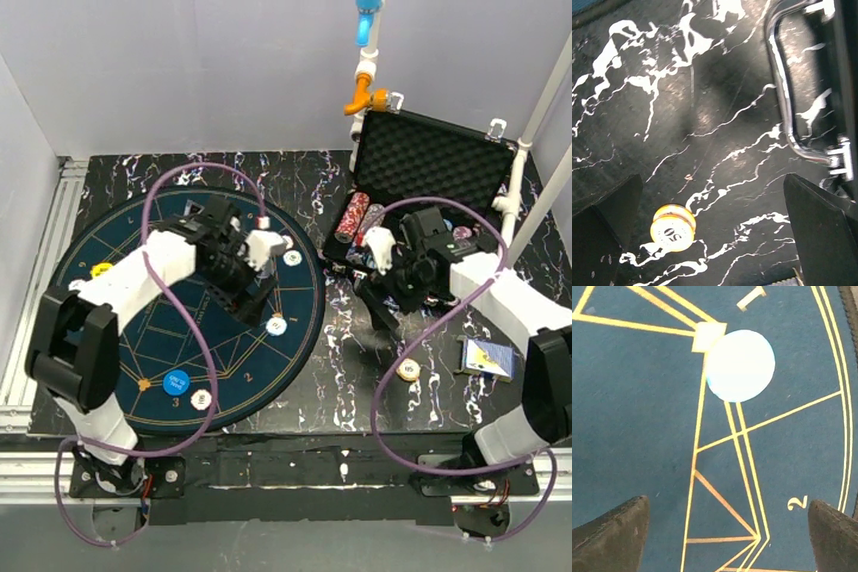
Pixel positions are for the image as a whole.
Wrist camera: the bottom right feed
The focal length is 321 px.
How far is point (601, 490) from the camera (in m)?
0.205
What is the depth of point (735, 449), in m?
0.219
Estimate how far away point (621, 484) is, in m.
0.207
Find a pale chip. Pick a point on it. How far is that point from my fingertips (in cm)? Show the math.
Where the fingertips would meet: pixel (726, 504), depth ≈ 14.9 cm
Pale chip: pixel (740, 365), depth ≈ 19.6 cm
Forward = object depth - fingertip depth = 19.6 - 14.9 = 4.7 cm
Right of the fingertips ≈ 0.8 cm
Down from the fingertips ≈ -7.9 cm
Distance = √(forward² + right² + down²) = √(4.7² + 0.8² + (-7.9)²) = 9.2 cm
